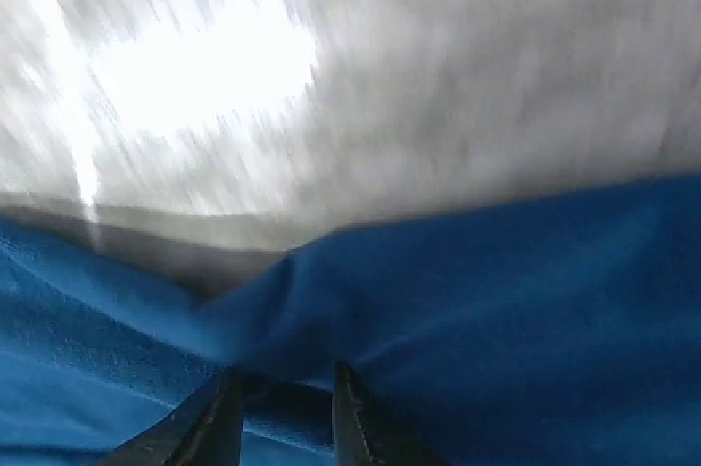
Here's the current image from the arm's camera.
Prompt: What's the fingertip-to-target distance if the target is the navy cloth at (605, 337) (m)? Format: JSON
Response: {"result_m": 0.071}

